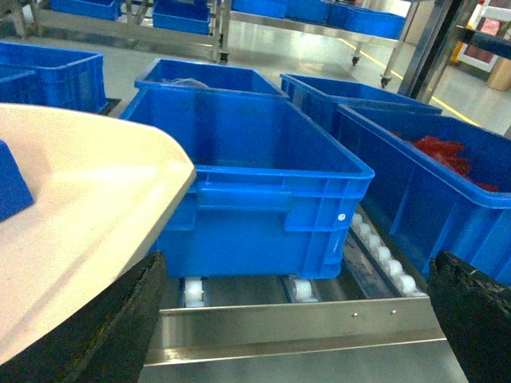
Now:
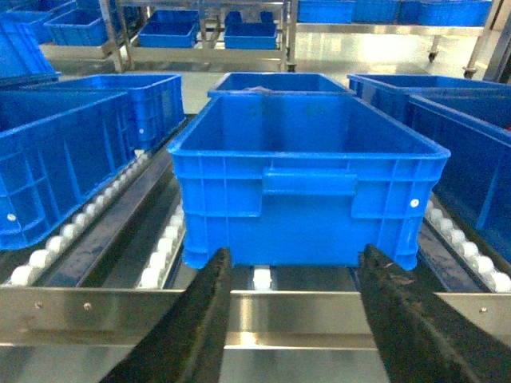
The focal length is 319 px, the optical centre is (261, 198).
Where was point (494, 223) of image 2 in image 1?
[404, 230]
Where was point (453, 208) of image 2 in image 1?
[371, 212]
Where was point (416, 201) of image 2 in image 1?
[343, 215]
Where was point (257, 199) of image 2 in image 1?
[191, 213]
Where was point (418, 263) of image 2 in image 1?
[342, 270]
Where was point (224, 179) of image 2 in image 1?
hidden
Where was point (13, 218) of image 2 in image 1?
out of view
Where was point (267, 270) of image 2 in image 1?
[199, 282]
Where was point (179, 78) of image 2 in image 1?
[100, 58]
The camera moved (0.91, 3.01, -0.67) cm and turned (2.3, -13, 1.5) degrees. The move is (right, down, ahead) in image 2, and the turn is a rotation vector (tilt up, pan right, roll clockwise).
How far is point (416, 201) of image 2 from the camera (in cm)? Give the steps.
Match in image 1: (343, 215)
Lens distortion: small
Without the rotation = (343, 215) rotated by (-2.3, 13, -1.5) degrees = (428, 227)
Shift in y = 227 - 201 = 26 px
Pixels from centre = 227 - 198 = 29 px
Depth = (focal length * move down - pixels from centre * move ahead) / shift = (319 * 3.01 - 29 * (-0.67)) / 26 = (960.19 - (-19.43)) / 26 = 979.62 / 26 = 37.7 cm
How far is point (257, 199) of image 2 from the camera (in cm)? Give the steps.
Match in image 1: (191, 213)
Lens distortion: small
Without the rotation = (191, 213) rotated by (-2.3, 13, -1.5) degrees = (265, 226)
Shift in y = 226 - 199 = 27 px
Pixels from centre = 226 - 198 = 28 px
Depth = (focal length * move down - pixels from centre * move ahead) / shift = (319 * 3.01 - 28 * (-0.67)) / 27 = (960.19 - (-18.76)) / 27 = 978.95 / 27 = 36.3 cm
